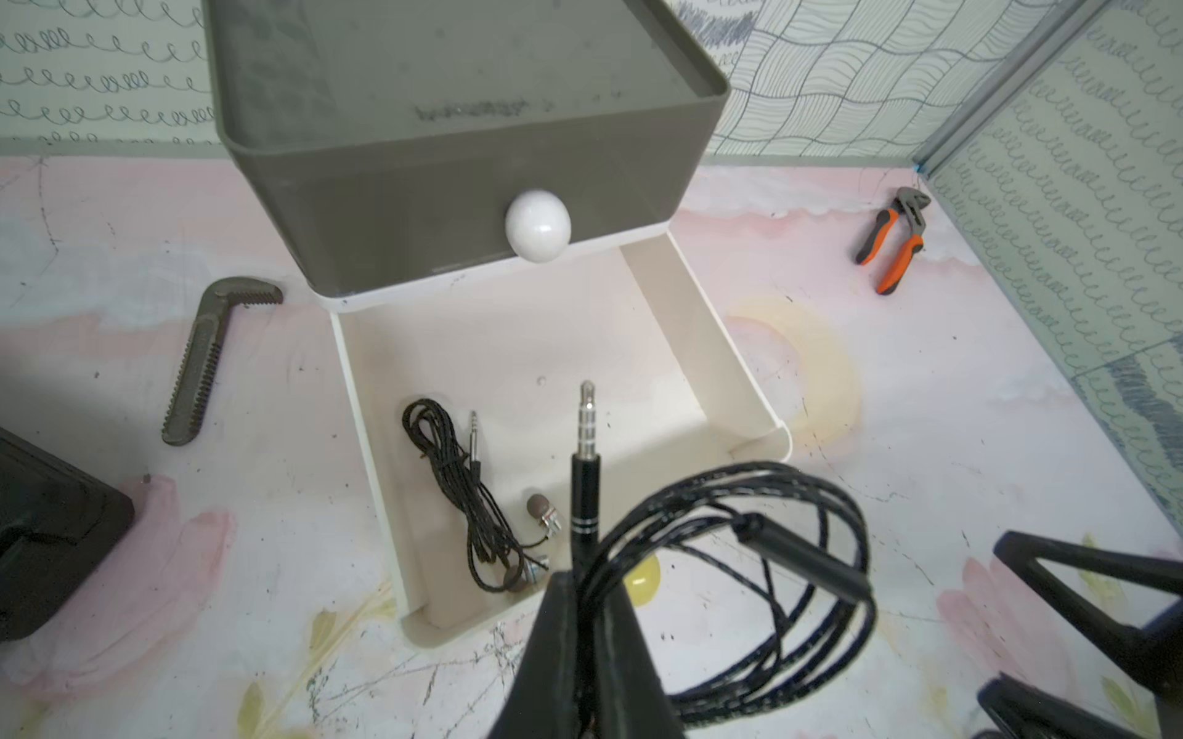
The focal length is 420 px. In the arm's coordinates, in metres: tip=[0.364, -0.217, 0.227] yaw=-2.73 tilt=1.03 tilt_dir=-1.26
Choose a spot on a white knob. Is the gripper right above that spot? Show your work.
White knob: pixel (536, 219)
Going straight down, the gripper lands at: (529, 617)
Gap right in the image: about -0.018 m
Gap up in the image: about 0.129 m
Image right, in the arm's axes = (cos(yaw), sin(yaw)) = (cos(-2.73), sin(-2.73)) = (-0.916, -0.400)
Image up, in the arm's axes = (-sin(yaw), cos(yaw)) = (0.400, -0.916)
Move = gap right * image right + gap up * image up = -0.018 * (-0.916, -0.400) + 0.129 * (0.400, -0.916) = (0.068, -0.111) m
New position = tip + move = (0.364, -0.217) + (0.068, -0.111) = (0.432, -0.328) m
Distance to move = sqrt(0.068^2 + (-0.111)^2) = 0.130 m
Lined up (within 0.02 m)? 0.130 >= 0.02, so no
